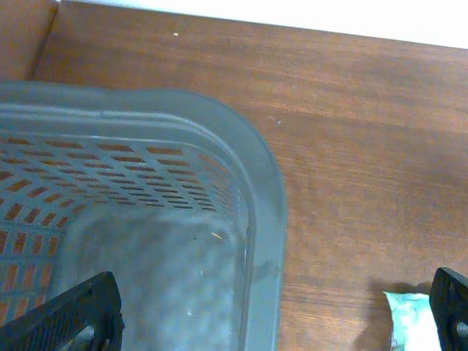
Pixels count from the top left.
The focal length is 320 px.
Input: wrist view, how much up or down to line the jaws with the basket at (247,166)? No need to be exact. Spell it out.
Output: Two millimetres up
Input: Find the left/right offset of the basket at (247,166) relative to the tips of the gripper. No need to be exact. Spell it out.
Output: Sixteen millimetres left
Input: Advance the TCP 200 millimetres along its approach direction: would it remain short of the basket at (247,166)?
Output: No
